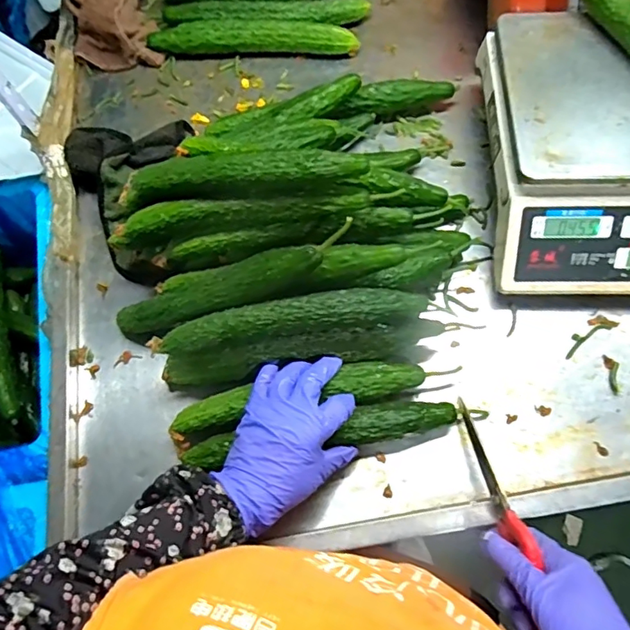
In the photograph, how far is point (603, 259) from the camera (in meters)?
0.508

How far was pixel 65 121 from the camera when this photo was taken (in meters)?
0.647

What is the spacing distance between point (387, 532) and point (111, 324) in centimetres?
36.3

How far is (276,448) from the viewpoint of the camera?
0.429m

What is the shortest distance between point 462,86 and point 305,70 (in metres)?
0.212

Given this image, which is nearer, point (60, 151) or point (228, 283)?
point (228, 283)

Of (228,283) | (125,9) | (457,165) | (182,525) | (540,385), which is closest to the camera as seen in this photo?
(182,525)

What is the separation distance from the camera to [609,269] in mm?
510

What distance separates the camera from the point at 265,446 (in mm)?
432

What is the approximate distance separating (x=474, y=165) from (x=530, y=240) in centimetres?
15.4

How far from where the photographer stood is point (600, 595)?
0.361 metres

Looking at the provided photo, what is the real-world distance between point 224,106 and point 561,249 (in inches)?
17.94

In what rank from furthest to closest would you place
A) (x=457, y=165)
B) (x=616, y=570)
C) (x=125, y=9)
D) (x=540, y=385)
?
1. (x=616, y=570)
2. (x=125, y=9)
3. (x=457, y=165)
4. (x=540, y=385)

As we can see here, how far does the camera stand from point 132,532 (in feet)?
1.216

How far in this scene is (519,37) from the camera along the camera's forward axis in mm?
538

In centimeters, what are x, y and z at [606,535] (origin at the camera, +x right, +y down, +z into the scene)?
(67.1, 50.7, 116.5)

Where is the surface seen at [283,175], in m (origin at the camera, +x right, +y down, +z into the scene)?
(-0.028, -0.121, 0.439)

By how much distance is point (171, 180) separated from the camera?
18.21 inches

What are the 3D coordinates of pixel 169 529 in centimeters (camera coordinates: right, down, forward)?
(-10.8, 16.0, 37.8)

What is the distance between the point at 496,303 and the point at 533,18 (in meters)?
0.309

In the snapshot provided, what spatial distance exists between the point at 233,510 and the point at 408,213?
0.309 metres

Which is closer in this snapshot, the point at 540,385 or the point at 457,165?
the point at 540,385
